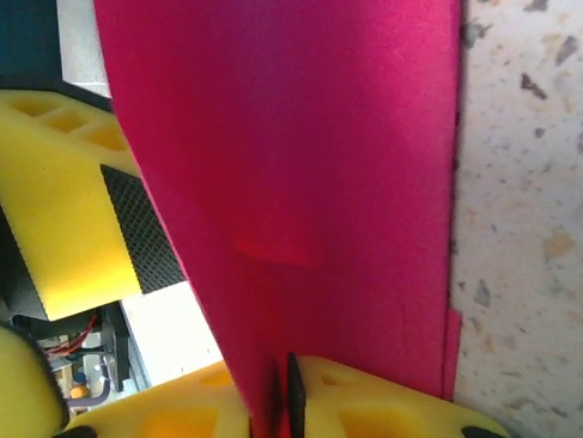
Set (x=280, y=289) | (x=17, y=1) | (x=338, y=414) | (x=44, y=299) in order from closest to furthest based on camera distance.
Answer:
1. (x=338, y=414)
2. (x=280, y=289)
3. (x=44, y=299)
4. (x=17, y=1)

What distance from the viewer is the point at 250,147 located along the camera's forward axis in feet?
0.28

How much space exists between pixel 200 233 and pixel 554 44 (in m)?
0.06

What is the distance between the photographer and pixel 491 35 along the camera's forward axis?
2.41 inches

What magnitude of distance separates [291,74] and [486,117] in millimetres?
33

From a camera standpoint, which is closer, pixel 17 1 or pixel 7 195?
pixel 7 195

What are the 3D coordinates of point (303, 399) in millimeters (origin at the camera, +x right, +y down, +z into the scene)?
(2, 27, 72)

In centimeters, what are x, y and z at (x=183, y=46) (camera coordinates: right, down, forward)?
(-1.9, -3.1, 8.2)

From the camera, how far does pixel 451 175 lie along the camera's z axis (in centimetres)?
7.0

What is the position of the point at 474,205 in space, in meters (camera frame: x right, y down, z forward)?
(0.026, -0.002, 0.067)

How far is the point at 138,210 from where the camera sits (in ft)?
0.29

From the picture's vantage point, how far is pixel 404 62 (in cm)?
7.0

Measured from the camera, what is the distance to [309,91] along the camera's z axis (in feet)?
0.26

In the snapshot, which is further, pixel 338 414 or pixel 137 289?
pixel 137 289

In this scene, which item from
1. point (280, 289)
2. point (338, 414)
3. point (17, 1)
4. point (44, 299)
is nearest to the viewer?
point (338, 414)

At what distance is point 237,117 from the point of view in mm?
85

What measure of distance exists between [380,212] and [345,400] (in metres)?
0.03

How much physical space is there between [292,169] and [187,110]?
22 millimetres

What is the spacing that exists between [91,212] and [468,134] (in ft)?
0.23

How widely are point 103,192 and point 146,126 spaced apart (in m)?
0.02

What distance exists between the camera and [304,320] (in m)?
0.09

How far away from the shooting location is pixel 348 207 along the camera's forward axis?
80 mm

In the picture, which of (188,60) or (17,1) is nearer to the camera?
(188,60)
